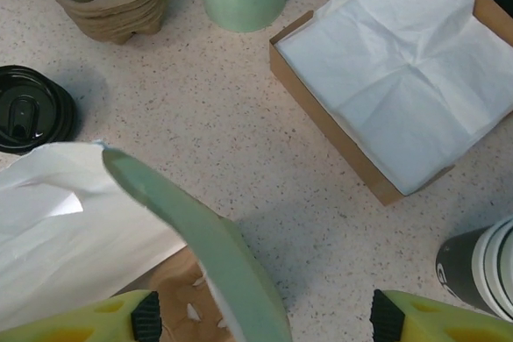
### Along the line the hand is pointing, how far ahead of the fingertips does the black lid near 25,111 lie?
0.285 m

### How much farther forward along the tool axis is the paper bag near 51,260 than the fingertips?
0.091 m

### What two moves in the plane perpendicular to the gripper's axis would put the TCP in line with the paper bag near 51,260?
0.125 m to the left and 0.063 m down

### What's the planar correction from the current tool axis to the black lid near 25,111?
0.250 m to the left and 0.026 m down

